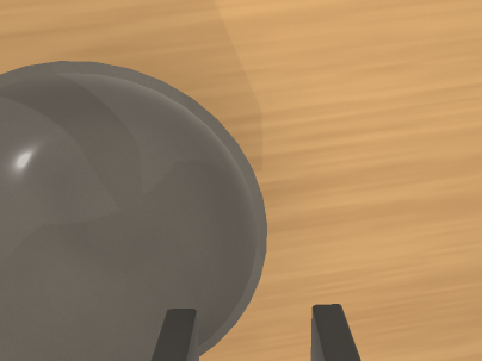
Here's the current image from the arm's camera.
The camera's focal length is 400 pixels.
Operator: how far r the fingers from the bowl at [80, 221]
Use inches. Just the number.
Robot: 2.7
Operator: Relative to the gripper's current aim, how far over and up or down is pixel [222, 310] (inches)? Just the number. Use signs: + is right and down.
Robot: -0.4, -0.2
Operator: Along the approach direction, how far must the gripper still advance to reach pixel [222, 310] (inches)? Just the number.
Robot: 0.2
